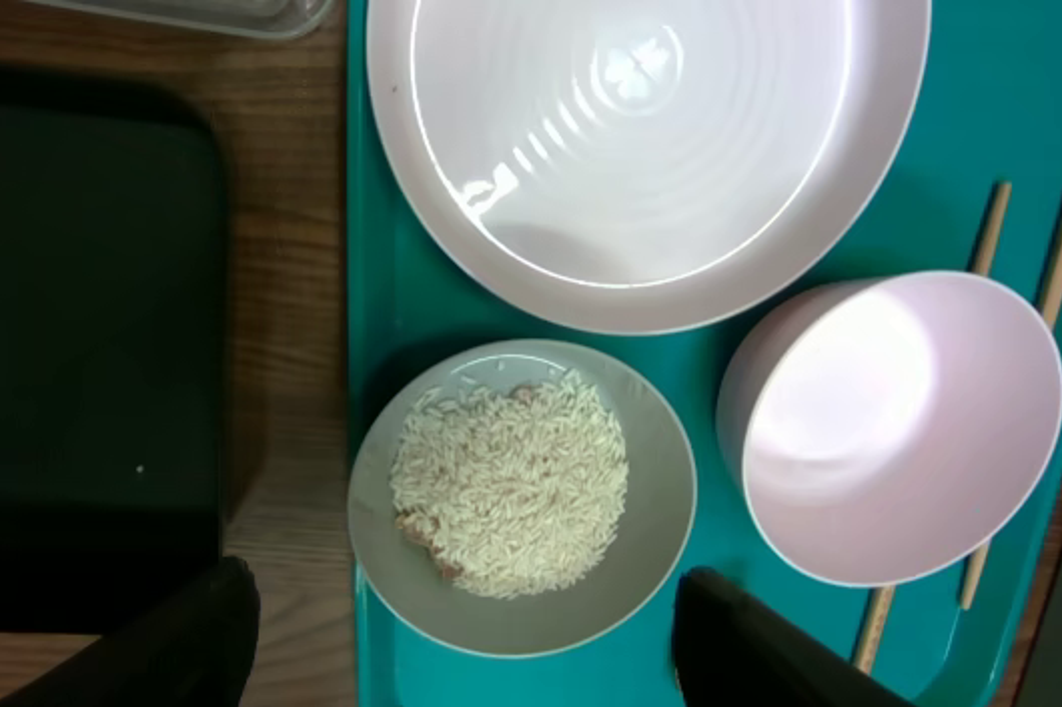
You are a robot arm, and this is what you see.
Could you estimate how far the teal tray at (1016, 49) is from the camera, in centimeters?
24.1 cm

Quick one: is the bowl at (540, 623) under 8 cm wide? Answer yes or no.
No

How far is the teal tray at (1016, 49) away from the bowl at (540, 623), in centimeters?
28.0 cm

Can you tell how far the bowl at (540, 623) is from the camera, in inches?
9.7 in

